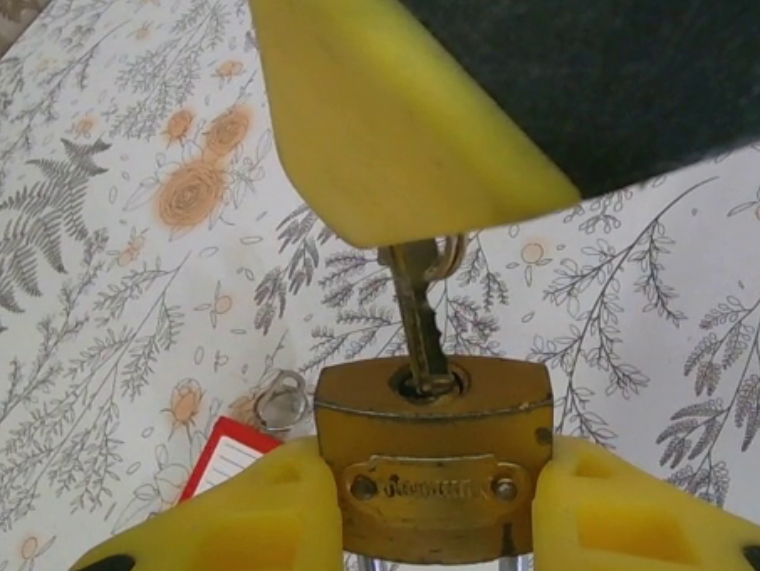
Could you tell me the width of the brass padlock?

Roughly 0.029 m

